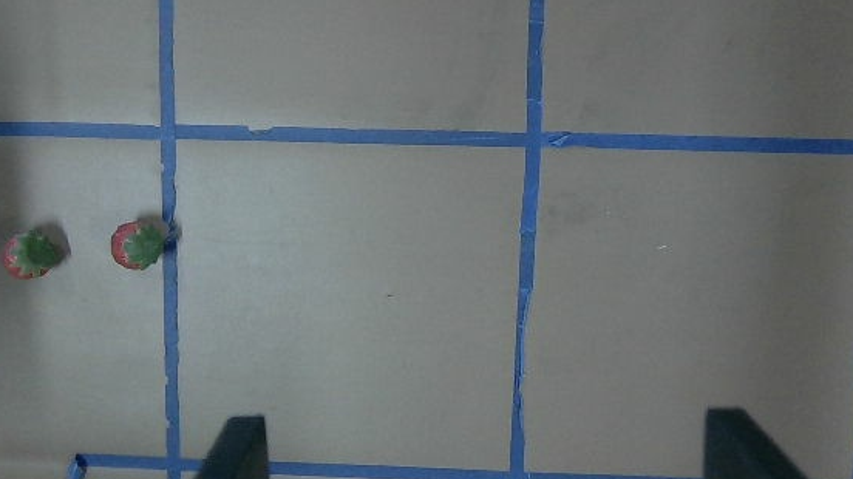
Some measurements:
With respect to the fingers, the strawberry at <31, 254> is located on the left.
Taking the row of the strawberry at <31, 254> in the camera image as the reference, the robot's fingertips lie below it.
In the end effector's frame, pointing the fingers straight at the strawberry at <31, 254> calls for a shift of 0.27 m left and 0.03 m down.
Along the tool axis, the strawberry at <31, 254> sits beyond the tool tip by 0.30 m.
